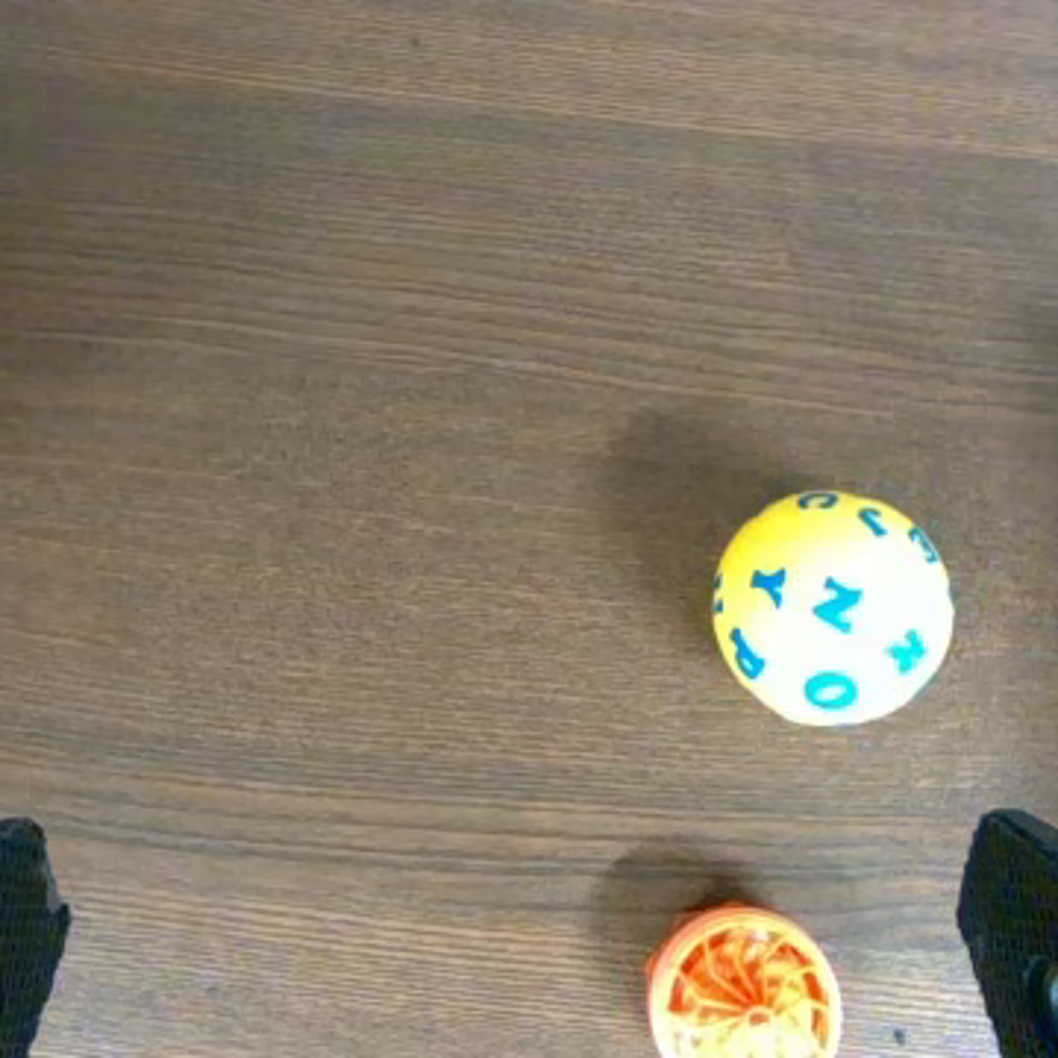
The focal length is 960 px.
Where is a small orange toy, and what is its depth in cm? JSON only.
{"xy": [742, 983], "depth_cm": 25.8}
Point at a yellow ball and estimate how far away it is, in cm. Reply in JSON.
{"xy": [833, 603], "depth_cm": 24.5}
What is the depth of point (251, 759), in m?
0.297
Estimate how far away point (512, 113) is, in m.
0.352
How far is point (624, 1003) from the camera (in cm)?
28.2
